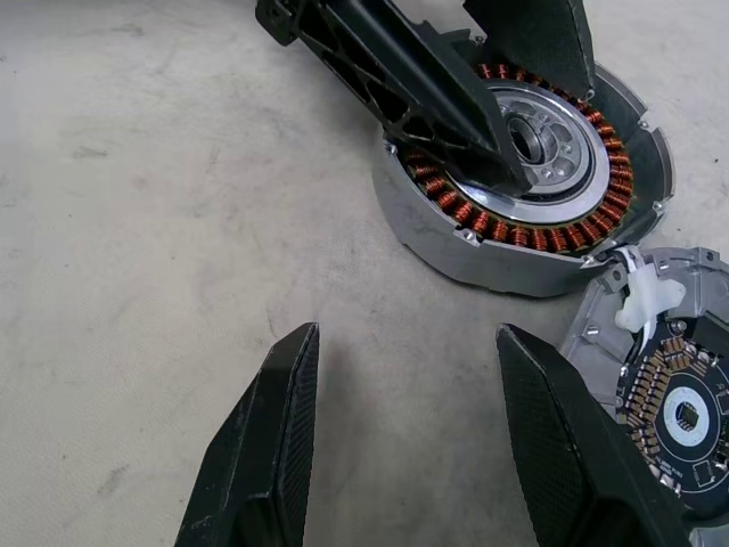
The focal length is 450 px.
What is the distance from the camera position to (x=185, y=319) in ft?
0.40

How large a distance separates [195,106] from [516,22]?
4.33 inches

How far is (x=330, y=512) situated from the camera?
0.340 feet

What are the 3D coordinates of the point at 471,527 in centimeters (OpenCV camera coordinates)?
(2.7, 6.1, 10.5)

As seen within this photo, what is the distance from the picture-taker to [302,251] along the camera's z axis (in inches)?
5.27

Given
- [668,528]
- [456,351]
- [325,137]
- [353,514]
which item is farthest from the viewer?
[325,137]

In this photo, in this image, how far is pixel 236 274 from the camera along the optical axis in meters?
0.13

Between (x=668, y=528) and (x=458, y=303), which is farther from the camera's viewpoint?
(x=458, y=303)

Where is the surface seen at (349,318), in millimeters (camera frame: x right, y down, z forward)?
(-3, 13, 126)

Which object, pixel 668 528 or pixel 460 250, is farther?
pixel 460 250

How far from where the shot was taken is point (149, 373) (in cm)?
11.3

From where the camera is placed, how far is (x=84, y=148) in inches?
5.54

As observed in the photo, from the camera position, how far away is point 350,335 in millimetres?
124

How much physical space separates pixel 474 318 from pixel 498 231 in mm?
28

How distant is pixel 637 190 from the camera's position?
13.5 cm

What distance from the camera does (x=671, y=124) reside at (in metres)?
0.18

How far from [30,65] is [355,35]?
0.12m

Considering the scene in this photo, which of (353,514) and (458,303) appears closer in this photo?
(353,514)

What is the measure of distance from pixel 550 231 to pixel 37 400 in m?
0.14

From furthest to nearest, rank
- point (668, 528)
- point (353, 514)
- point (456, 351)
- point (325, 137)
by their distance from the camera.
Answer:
point (325, 137), point (456, 351), point (353, 514), point (668, 528)

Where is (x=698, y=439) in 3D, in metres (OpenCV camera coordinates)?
(0.085, 0.042, 0.111)

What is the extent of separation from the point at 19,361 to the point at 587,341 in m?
0.14

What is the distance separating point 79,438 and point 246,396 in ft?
0.20
